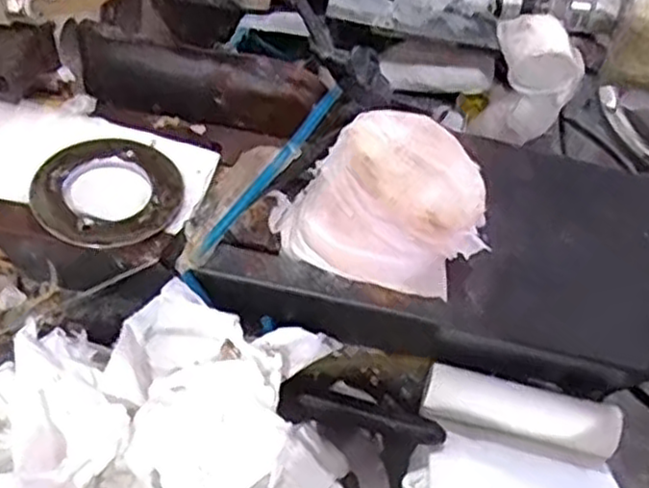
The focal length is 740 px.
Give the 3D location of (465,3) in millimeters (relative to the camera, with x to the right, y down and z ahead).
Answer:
(117, -198, 613)

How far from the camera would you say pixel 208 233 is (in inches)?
16.05

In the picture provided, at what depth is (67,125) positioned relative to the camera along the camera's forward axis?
0.465 m

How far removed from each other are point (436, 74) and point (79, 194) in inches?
15.44

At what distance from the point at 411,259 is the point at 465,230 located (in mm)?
33

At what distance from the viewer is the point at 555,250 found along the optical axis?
0.456 metres

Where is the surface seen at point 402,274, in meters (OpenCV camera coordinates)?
(0.043, 0.017, 0.412)

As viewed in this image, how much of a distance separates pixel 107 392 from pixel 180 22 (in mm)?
439

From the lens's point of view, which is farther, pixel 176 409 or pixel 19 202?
pixel 19 202

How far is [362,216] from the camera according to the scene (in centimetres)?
38.6

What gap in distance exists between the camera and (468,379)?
1.546ft

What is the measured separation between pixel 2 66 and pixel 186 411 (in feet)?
0.770

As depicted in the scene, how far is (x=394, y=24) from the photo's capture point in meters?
0.637

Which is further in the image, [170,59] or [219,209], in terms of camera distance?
[170,59]

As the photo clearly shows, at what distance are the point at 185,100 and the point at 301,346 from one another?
0.666 ft

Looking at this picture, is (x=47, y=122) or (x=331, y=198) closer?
(x=331, y=198)

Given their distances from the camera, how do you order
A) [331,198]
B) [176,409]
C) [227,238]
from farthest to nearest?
[227,238] > [331,198] > [176,409]

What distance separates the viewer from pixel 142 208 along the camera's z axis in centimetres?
44.5

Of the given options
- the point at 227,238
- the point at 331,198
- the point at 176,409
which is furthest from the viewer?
the point at 227,238

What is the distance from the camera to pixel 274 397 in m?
0.364

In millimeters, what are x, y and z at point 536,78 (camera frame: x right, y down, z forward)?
(170, -132, 595)

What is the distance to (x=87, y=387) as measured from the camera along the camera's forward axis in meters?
0.381

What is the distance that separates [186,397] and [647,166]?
32.65 inches
